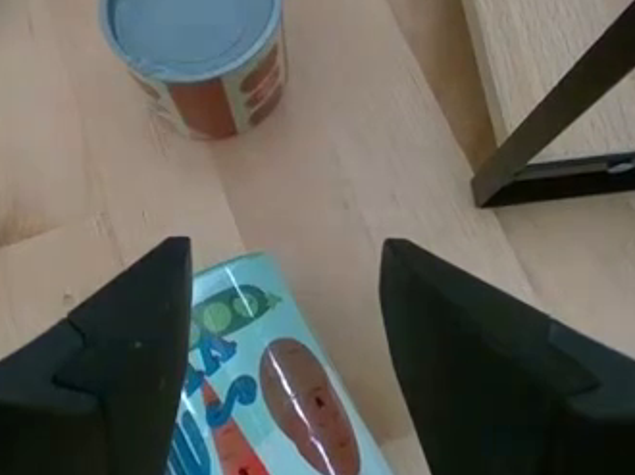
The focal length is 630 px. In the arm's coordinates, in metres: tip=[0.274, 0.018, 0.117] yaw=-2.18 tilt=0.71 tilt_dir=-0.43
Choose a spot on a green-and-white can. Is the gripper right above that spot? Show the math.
Green-and-white can: at (254, 389)
Spot straight below the gripper: (315, 324)
Offset right in the image ≈ -0.015 m
Offset up in the image ≈ -0.022 m
Image right, in the arm's axes = (cos(yaw), sin(yaw)) = (cos(-2.18), sin(-2.18)) = (-0.572, -0.820)
Image up, in the arm's axes = (-sin(yaw), cos(yaw)) = (0.820, -0.572)
Move = offset right × image right + offset up × image up = -0.015 × (-0.572, -0.820) + (-0.022) × (0.820, -0.572) = (-0.009, 0.025) m
Target = tip + move = (0.274, 0.018) + (-0.009, 0.025) = (0.265, 0.043) m
Length of the move = √((-0.009)² + 0.025²) = 0.027 m
Lined up (within 0.02 m)? 0.027 ≥ 0.02, so no
